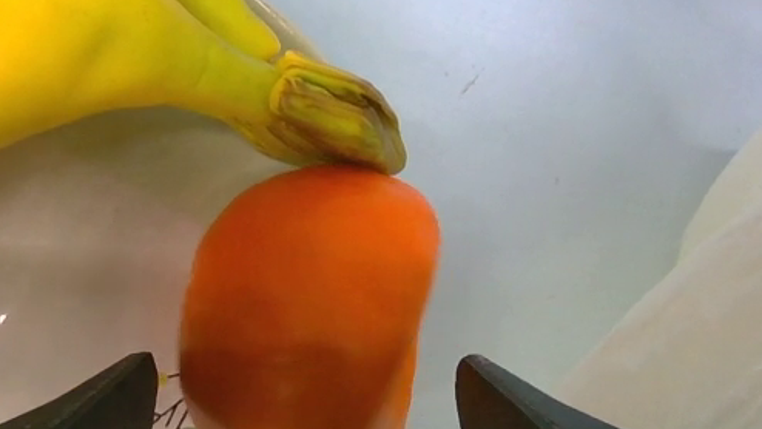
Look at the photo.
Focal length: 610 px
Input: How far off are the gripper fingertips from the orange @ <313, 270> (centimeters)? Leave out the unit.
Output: 3.0
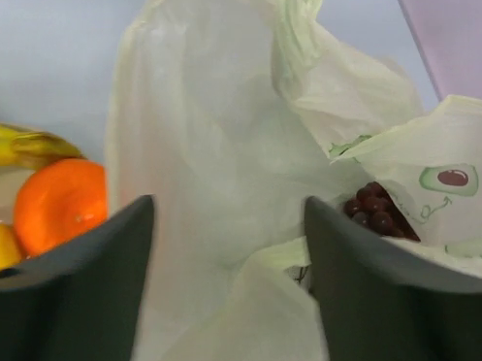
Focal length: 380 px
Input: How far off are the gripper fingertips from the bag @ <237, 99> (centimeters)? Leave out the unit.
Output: 24.4
